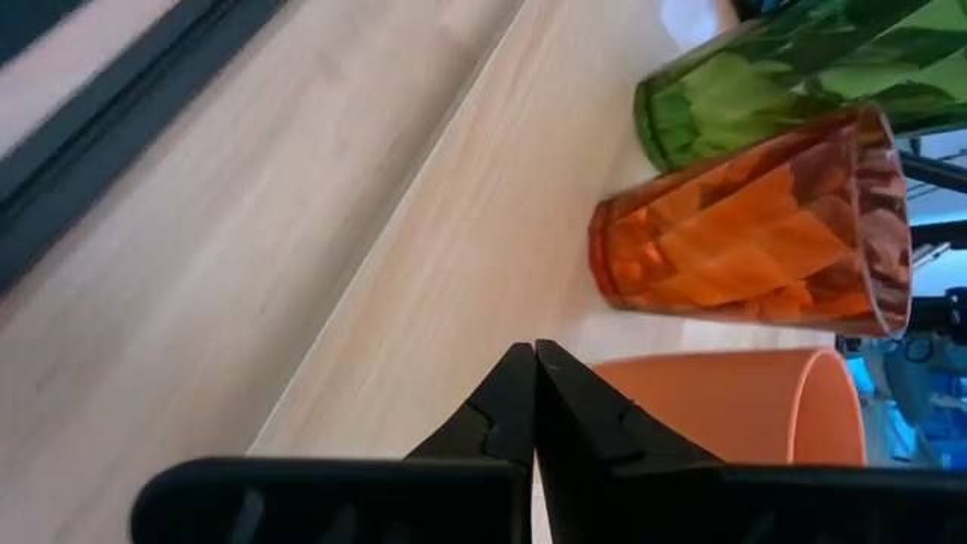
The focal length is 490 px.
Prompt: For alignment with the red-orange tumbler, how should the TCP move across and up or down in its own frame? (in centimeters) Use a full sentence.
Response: You point straight at the red-orange tumbler after moving 9.3 centimeters to the right and 0.6 centimeters up.

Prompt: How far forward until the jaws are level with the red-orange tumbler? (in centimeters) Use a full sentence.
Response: Moving straight along its axis, the tool tip reaches the level of the red-orange tumbler after 8.3 centimeters.

